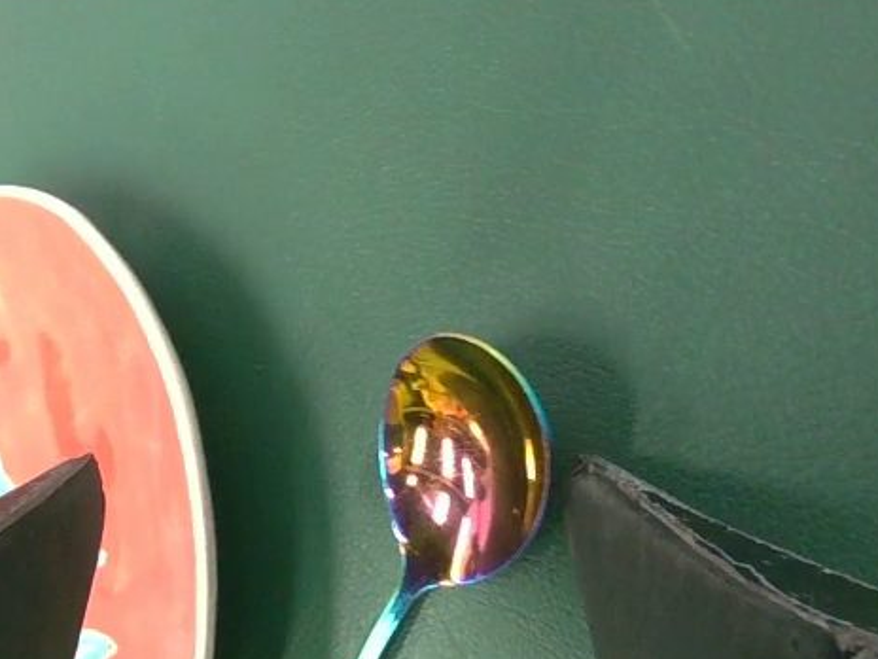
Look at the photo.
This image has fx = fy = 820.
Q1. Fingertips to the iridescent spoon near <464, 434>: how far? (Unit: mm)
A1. 25 mm

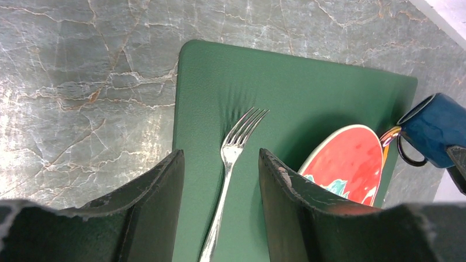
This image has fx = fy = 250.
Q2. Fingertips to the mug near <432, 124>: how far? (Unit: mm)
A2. 384 mm

